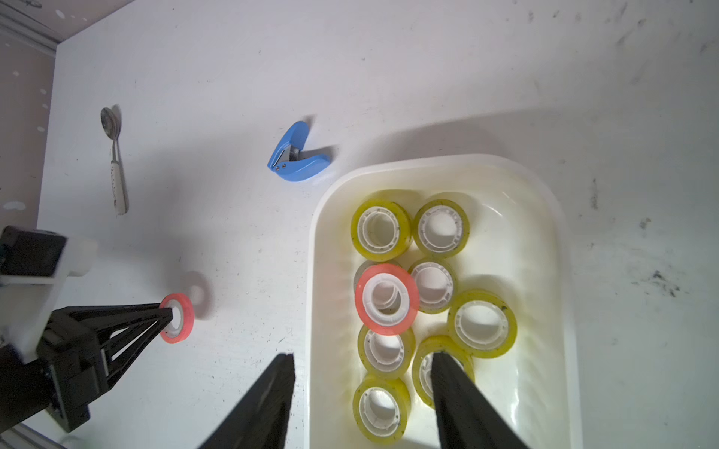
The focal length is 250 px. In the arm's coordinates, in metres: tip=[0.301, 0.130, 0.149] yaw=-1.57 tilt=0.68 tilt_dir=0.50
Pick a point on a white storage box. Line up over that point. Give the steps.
White storage box: at (513, 260)
Spot straight below the gripper: (412, 308)
Error right in the image ≈ 0.075 m
Error up in the image ≈ 0.036 m
Image right, in the arm's axes = (cos(yaw), sin(yaw)) = (cos(-1.57), sin(-1.57)) = (0.001, -1.000)
Image up, in the arm's axes = (-sin(yaw), cos(yaw)) = (1.000, 0.001)
Move = error right * image right + error up * image up = 0.075 * (0.001, -1.000) + 0.036 * (1.000, 0.001) = (0.036, -0.075) m
New position = tip + move = (0.301, 0.130) + (0.036, -0.075) = (0.337, 0.055) m
Length of the move = sqrt(0.036^2 + (-0.075)^2) = 0.083 m
Lined up before the move (within 0.02 m)? 0.083 >= 0.02, so no
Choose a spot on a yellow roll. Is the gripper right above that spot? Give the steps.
Yellow roll: at (485, 347)
Spot straight below the gripper: (412, 308)
Error right in the image ≈ 0.052 m
Error up in the image ≈ -0.024 m
Image right, in the arm's axes = (cos(yaw), sin(yaw)) = (cos(-1.57), sin(-1.57)) = (0.001, -1.000)
Image up, in the arm's axes = (-sin(yaw), cos(yaw)) = (1.000, 0.001)
Move = error right * image right + error up * image up = 0.052 * (0.001, -1.000) + (-0.024) * (1.000, 0.001) = (-0.024, -0.052) m
New position = tip + move = (0.301, 0.130) + (-0.024, -0.052) = (0.277, 0.078) m
Length of the move = sqrt((-0.024)^2 + (-0.052)^2) = 0.057 m
Lined up (within 0.02 m)? 0.057 >= 0.02, so no
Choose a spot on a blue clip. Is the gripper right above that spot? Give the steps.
Blue clip: at (296, 169)
Spot straight below the gripper: (412, 308)
Error right in the image ≈ -0.115 m
Error up in the image ≈ 0.119 m
Image right, in the arm's axes = (cos(yaw), sin(yaw)) = (cos(-1.57), sin(-1.57)) = (0.001, -1.000)
Image up, in the arm's axes = (-sin(yaw), cos(yaw)) = (1.000, 0.001)
Move = error right * image right + error up * image up = -0.115 * (0.001, -1.000) + 0.119 * (1.000, 0.001) = (0.119, 0.115) m
New position = tip + move = (0.301, 0.130) + (0.119, 0.115) = (0.420, 0.245) m
Length of the move = sqrt(0.119^2 + 0.115^2) = 0.165 m
Lined up (within 0.02 m)? 0.165 >= 0.02, so no
